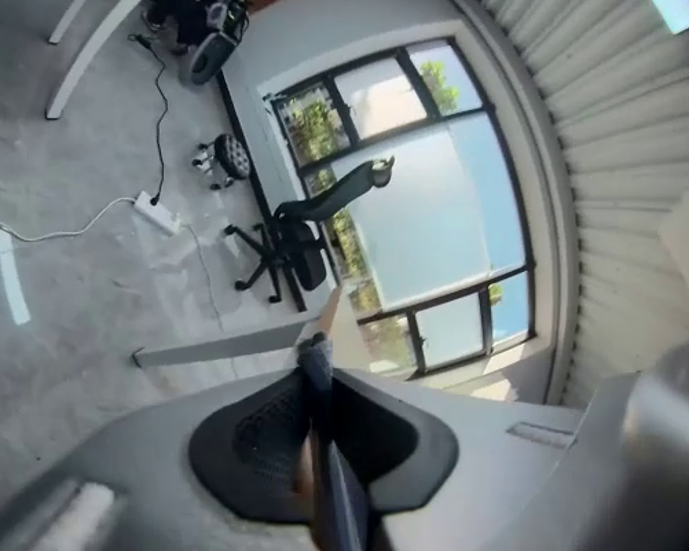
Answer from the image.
What distance separates the surface at x=215, y=94 from the office chair at x=283, y=243 in m? Roughly is fine. (Use "null" if it's out of view.)
Answer: About 1.7m.
Distance between the surface at x=402, y=293 and the surface at x=444, y=131 please
In m, please. Roughly is fine.
Answer: About 1.7m.
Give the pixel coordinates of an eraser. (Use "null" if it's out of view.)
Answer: null
What's the range from the camera to the surface at x=123, y=208 in m? Roughly is fine.
Answer: About 0.5m.
